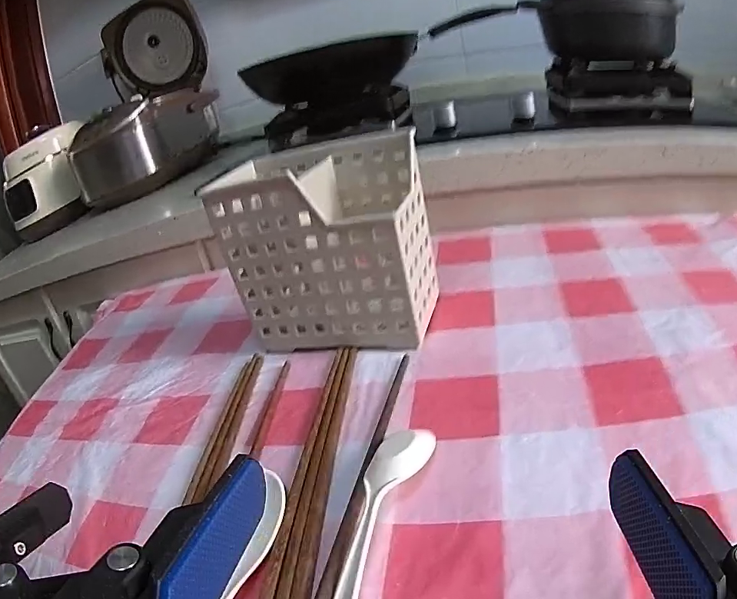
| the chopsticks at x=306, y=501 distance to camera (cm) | 24.6 |
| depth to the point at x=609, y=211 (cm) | 48.1 |
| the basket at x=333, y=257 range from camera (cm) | 33.2 |
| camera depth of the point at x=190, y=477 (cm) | 29.2 |
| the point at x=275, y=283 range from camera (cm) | 36.0 |
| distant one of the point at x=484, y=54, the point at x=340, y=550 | point at x=484, y=54 |
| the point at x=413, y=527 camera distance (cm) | 22.1 |
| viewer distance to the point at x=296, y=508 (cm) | 24.4 |
